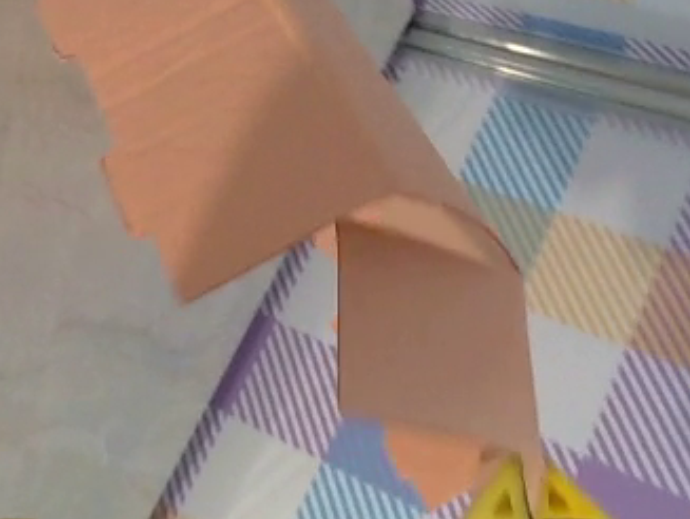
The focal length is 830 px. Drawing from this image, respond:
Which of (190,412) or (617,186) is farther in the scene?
(617,186)

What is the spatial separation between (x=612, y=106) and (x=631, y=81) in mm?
26

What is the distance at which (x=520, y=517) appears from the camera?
0.649 feet

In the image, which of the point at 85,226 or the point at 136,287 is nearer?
the point at 85,226

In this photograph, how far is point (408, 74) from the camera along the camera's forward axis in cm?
77.0

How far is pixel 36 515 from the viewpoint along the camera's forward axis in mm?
456

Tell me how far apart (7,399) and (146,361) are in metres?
0.12

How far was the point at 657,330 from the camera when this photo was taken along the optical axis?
0.65 m

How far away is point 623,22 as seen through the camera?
2.155 ft

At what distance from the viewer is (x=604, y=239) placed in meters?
0.68

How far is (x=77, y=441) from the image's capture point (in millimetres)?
466

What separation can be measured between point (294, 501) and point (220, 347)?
0.484ft

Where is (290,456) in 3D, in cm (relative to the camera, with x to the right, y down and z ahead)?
(-4.5, 15.8, 66.3)

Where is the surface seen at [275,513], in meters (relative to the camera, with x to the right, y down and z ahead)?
(-0.055, 0.199, 0.649)

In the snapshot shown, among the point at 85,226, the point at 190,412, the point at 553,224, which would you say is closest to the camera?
the point at 85,226

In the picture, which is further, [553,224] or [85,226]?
[553,224]

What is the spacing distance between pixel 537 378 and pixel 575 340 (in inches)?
1.65

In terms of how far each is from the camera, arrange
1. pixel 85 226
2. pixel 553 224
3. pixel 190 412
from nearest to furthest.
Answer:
1. pixel 85 226
2. pixel 190 412
3. pixel 553 224

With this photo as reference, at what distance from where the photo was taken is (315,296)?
71.0 centimetres

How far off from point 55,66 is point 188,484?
0.42m

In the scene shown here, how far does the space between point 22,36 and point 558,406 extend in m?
0.47

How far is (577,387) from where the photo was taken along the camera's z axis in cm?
64.2

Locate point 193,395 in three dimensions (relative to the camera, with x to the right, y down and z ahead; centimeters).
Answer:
(-10.7, 9.6, 57.9)
